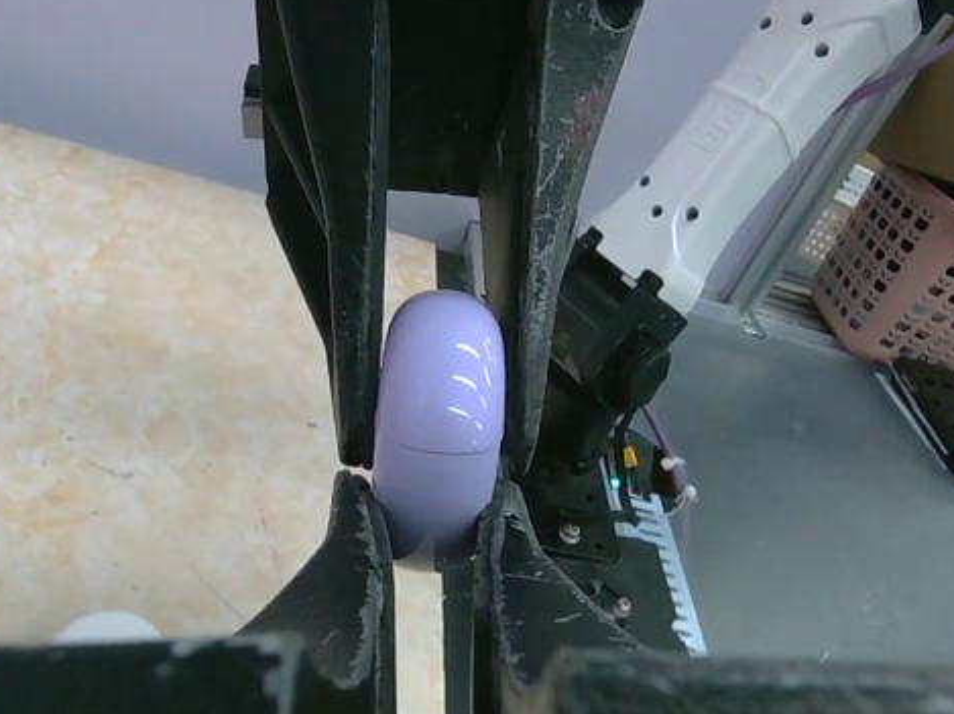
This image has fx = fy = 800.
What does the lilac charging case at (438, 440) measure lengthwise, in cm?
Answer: 4.5
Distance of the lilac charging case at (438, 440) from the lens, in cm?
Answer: 11.9
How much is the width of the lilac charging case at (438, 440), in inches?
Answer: 0.8
